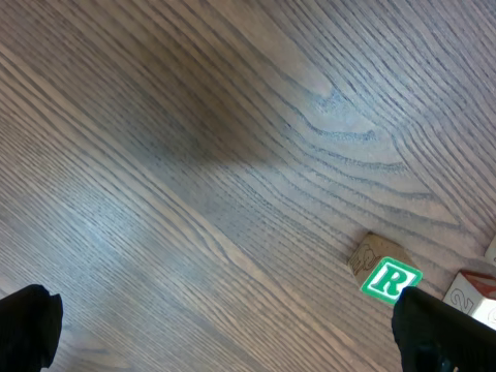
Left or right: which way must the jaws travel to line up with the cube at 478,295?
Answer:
right
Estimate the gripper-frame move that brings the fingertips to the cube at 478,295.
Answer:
7.0 inches to the right, then 3.6 inches down, then 3.8 inches forward
